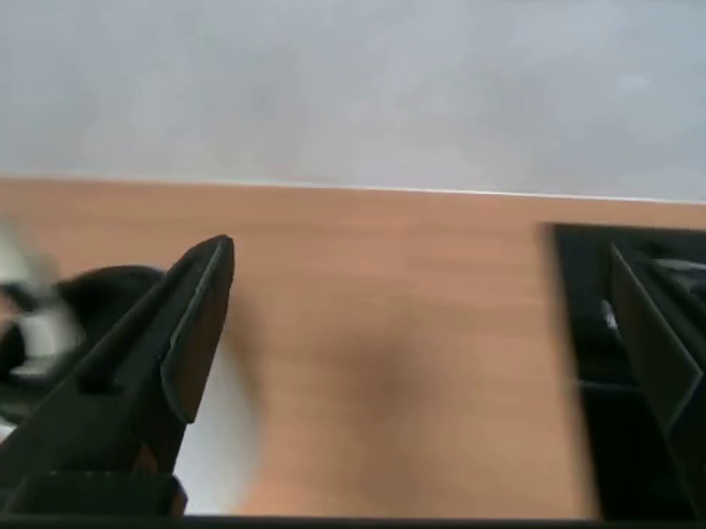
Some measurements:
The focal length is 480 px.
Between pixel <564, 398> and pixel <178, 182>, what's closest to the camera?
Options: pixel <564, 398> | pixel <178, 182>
pixel <564, 398>
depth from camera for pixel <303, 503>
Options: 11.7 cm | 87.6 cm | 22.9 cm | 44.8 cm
44.8 cm
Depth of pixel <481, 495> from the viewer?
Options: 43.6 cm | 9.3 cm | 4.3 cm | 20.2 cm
43.6 cm
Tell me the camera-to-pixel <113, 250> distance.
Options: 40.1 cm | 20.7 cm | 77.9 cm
77.9 cm
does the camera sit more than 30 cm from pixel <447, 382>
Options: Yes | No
Yes
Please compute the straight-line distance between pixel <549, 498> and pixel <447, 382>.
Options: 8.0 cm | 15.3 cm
15.3 cm
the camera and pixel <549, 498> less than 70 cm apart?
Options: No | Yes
Yes
